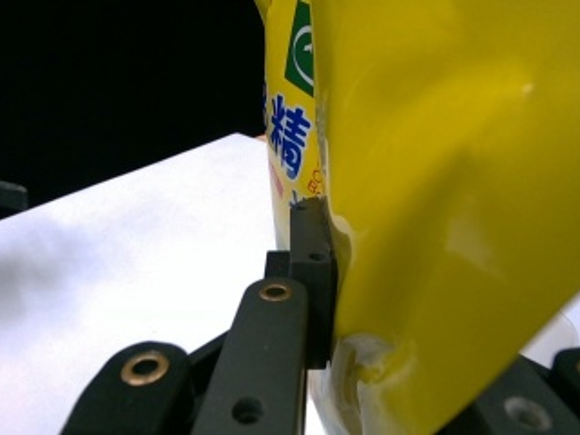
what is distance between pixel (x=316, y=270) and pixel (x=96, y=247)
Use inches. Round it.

18

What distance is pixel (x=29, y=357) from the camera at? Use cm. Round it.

33

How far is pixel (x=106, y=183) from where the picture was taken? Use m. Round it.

0.61

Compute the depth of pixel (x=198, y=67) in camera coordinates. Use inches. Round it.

40

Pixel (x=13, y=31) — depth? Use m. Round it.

0.78

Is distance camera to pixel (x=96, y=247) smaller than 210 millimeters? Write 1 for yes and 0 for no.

0

